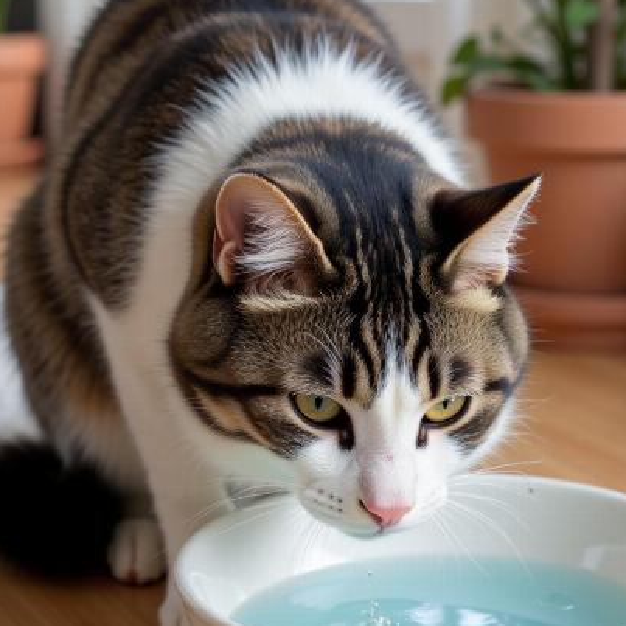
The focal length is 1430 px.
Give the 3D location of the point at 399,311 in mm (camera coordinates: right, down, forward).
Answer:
(65, -1, 1072)

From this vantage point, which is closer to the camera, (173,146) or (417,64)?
(173,146)

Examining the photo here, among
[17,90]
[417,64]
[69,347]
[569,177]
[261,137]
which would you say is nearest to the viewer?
[261,137]

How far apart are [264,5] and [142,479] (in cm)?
53

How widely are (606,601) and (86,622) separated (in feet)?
1.68

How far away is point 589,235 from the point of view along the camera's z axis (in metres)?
2.25

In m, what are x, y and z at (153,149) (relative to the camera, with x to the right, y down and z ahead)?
(-0.15, -0.15, 1.35)

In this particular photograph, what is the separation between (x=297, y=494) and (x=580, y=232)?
4.14 ft

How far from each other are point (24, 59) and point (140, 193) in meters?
3.09

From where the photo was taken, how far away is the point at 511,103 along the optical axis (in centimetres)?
222

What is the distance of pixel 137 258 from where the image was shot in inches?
51.3

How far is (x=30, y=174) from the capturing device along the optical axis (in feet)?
13.8

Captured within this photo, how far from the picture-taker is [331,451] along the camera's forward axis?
1062mm

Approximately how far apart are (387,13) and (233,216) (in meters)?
2.51

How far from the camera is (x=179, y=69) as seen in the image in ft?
4.62

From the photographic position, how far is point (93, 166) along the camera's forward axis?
1437mm

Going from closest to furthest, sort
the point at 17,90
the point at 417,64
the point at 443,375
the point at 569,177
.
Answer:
the point at 443,375, the point at 569,177, the point at 417,64, the point at 17,90

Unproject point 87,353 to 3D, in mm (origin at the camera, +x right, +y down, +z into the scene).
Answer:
(-240, 43, 1538)

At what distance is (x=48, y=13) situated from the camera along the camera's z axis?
429cm

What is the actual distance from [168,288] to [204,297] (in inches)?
5.1

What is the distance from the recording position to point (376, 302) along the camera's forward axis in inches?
42.2

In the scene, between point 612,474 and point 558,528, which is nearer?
point 558,528

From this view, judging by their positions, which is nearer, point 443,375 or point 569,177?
point 443,375
